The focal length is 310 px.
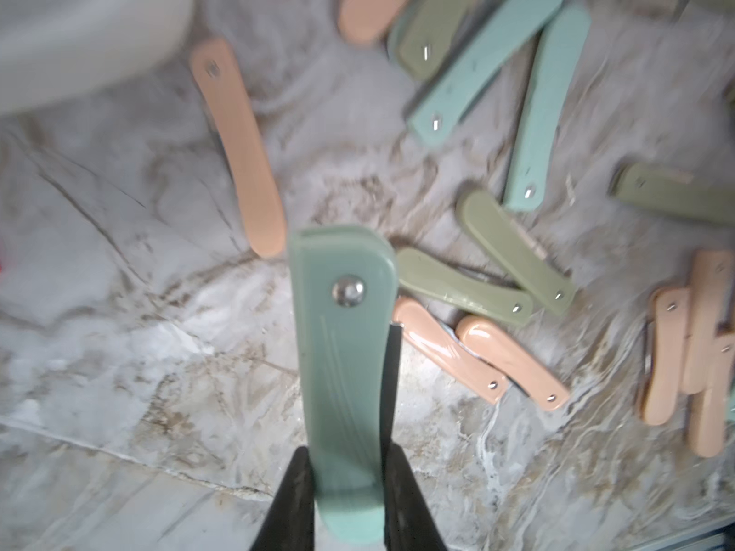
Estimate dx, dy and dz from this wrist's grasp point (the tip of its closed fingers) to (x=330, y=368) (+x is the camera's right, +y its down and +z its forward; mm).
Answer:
(-4, -32, -19)

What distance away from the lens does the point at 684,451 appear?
0.263m

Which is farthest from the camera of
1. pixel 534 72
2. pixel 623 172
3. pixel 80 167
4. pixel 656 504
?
pixel 656 504

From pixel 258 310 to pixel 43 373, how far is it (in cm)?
13.3

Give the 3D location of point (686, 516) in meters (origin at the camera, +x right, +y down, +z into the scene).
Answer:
(0.278, 0.198, 0.281)

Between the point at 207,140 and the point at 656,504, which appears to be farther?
the point at 656,504

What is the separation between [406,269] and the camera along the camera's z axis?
184 millimetres

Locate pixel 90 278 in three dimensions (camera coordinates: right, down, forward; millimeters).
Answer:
(-157, 2, 166)

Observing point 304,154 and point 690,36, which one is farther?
point 690,36

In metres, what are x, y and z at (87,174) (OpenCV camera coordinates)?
(-0.147, -0.050, 0.156)

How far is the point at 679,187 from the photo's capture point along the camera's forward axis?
7.88 inches

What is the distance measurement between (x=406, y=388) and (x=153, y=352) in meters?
0.163

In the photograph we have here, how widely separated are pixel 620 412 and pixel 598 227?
13.9 centimetres

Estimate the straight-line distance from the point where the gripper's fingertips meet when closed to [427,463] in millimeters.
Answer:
163

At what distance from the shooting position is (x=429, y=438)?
224 mm

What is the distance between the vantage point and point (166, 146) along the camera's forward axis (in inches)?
6.26

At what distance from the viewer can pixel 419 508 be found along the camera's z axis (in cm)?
6.8

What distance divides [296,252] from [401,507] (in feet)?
0.188

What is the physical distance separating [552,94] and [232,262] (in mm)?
198

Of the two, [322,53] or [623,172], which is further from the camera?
[623,172]

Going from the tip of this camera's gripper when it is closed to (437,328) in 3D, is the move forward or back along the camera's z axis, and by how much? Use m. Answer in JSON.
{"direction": "forward", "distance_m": 0.102}

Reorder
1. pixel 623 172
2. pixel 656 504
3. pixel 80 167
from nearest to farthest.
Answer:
pixel 80 167, pixel 623 172, pixel 656 504

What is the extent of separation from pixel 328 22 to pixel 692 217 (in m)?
0.244

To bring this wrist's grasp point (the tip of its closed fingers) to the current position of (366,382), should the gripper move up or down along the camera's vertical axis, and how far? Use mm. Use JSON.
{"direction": "up", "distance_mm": 28}

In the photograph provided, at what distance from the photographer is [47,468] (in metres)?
0.184

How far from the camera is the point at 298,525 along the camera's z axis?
0.210 feet

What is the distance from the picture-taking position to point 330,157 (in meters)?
0.173
